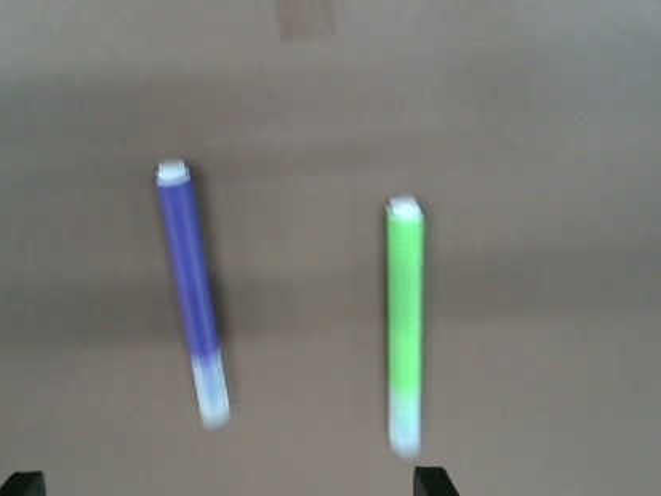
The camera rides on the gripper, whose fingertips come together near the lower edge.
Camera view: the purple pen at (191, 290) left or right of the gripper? Left.
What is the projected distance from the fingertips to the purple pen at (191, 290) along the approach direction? 5in.
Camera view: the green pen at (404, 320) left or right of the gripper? Right.
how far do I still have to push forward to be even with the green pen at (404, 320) 6in.
